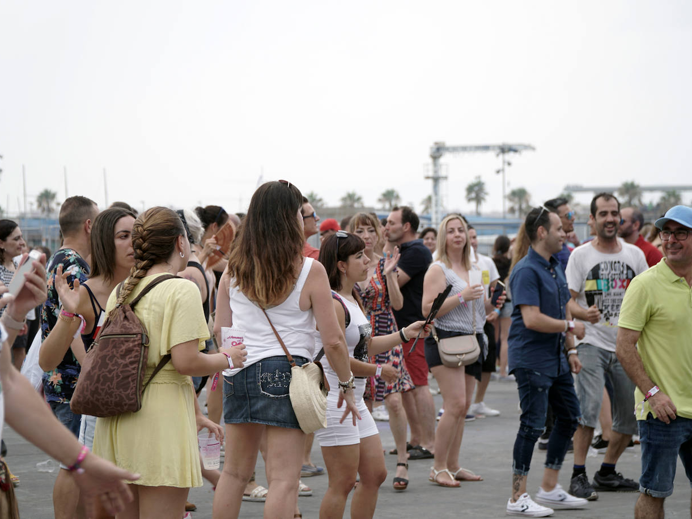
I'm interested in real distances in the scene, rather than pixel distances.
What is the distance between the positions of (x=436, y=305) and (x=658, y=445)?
5.10 feet

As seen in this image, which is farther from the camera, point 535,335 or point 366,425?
point 535,335

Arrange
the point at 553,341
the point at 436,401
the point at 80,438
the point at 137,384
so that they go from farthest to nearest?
the point at 436,401
the point at 553,341
the point at 80,438
the point at 137,384

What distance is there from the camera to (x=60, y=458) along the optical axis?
91.4 inches

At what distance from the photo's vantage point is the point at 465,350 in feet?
22.4

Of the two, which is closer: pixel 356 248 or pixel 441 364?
pixel 356 248

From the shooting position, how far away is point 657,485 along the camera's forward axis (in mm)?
4452

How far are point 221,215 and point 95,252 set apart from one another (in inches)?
108

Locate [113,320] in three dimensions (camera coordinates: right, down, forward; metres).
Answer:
(-1.05, 0.28, 3.50)

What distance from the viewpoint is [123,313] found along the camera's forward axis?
11.5 ft

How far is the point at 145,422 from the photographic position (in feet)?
11.4

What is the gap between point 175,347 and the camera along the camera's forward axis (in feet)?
11.4

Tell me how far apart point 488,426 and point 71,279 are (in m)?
6.25

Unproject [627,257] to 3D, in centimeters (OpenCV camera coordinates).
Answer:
(245, -2, 671)

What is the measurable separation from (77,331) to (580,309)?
4.00 meters

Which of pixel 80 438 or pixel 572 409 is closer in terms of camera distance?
pixel 80 438

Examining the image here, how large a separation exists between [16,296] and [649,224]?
35.2ft

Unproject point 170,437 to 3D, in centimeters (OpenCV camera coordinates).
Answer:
(-79, 80, 348)

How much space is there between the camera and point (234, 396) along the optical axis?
401 cm

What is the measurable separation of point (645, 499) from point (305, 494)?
287 centimetres

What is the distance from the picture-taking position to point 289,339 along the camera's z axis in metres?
3.95

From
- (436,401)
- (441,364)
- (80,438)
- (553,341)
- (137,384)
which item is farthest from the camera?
(436,401)

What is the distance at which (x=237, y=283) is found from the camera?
13.5ft
